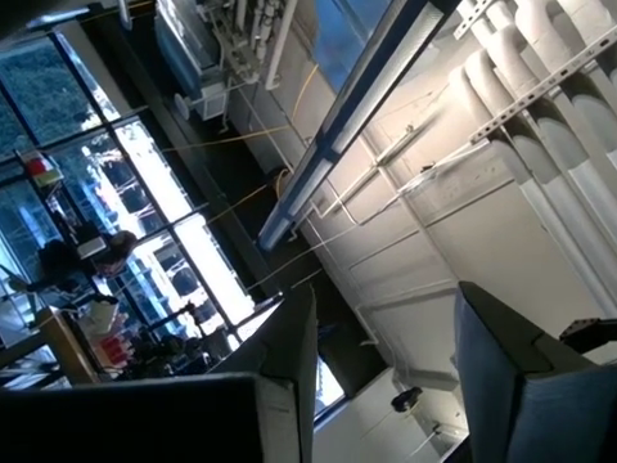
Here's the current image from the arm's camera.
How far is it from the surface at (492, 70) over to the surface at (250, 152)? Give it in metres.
3.639 metres
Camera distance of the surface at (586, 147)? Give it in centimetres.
143.6 centimetres
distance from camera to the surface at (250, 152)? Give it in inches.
195.2 inches
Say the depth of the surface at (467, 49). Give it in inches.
83.1 inches
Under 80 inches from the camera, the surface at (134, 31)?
no
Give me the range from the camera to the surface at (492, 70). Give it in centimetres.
161.7 centimetres
